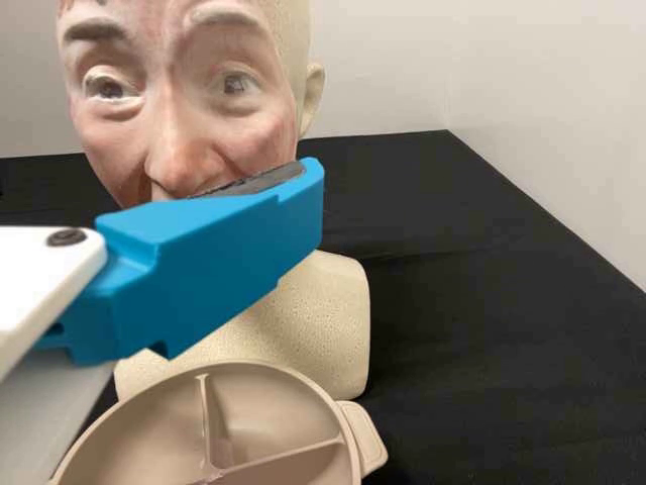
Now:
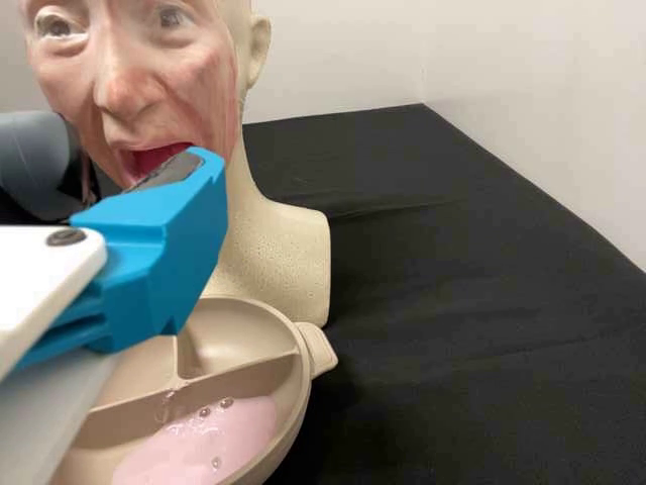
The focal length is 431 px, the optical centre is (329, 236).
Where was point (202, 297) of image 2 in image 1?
[234, 360]
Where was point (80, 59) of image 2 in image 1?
[132, 124]
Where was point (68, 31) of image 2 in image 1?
[120, 94]
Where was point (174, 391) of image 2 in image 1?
[207, 482]
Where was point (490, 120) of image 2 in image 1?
[525, 159]
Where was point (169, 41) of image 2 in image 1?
[231, 110]
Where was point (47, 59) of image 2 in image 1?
[95, 121]
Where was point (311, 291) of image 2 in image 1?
[350, 356]
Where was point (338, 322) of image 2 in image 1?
[376, 391]
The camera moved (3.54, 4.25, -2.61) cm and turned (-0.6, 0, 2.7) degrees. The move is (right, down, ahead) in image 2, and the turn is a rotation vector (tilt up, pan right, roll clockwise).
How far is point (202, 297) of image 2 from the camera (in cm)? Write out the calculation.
Same point in image 1: (234, 360)
Lens distortion: small
Without the rotation = (234, 360) rotated by (0.6, 0, -2.7) degrees = (240, 359)
Shift in y = 359 - 297 = 62 px
Pixels from centre = 359 - 236 = 123 px
Depth = (focal length × move down - pixels from centre × move ahead) / shift = (431 × 4.25 - 123 × (-2.61)) / 62 = (1831.75 - (-321.03)) / 62 = 2152.78 / 62 = 34.7 cm
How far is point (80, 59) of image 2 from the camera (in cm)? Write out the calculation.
Same point in image 1: (132, 124)
Lens distortion: small
Without the rotation = (132, 124) rotated by (0.6, 0, -2.7) degrees = (126, 129)
Shift in y = 129 - 59 = 70 px
Pixels from centre = 129 - 236 = -107 px
Depth = (focal length × move down - pixels from centre × move ahead) / shift = (431 × 4.25 - (-107) × (-2.61)) / 70 = (1831.75 - 279.27) / 70 = 1552.48 / 70 = 22.2 cm
